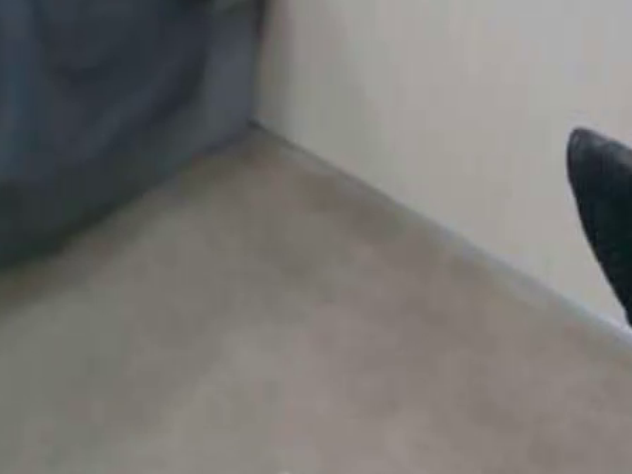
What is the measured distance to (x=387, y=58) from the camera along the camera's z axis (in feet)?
3.078

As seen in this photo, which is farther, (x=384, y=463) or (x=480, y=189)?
(x=480, y=189)

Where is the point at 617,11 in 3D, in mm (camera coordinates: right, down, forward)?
(317, -180, 761)

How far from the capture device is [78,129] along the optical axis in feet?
2.479

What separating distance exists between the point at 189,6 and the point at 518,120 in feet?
1.367

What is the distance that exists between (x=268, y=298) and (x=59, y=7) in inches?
13.25

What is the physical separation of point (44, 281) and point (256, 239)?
10.42 inches

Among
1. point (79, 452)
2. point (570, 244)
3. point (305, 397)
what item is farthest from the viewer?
point (570, 244)

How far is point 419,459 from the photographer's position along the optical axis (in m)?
0.663

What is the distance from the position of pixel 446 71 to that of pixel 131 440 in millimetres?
519

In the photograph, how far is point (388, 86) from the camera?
0.951m

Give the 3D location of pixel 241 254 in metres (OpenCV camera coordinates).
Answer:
(-0.093, 0.016, 0.858)

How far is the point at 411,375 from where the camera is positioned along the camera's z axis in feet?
2.436

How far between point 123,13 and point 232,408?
357 millimetres

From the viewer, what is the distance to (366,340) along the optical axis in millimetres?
774

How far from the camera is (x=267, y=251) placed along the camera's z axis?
86.9 centimetres

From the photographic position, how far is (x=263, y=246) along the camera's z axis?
2.882 ft

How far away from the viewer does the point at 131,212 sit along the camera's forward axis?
89.8 centimetres

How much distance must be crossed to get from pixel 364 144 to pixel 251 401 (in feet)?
1.324

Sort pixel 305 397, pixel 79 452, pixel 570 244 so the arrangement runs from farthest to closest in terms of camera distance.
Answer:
pixel 570 244 > pixel 305 397 > pixel 79 452

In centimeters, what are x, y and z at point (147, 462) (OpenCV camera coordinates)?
(-15.2, 15.1, 61.9)

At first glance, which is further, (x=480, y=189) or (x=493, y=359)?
(x=480, y=189)
